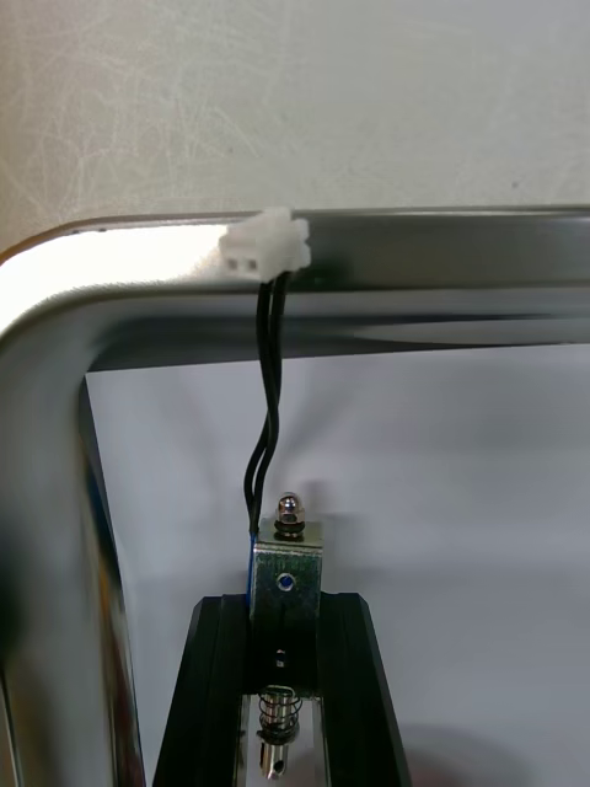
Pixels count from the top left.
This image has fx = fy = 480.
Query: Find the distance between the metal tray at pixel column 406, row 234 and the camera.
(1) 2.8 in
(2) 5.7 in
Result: (1)
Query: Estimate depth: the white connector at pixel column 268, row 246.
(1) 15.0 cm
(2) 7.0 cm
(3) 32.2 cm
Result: (2)
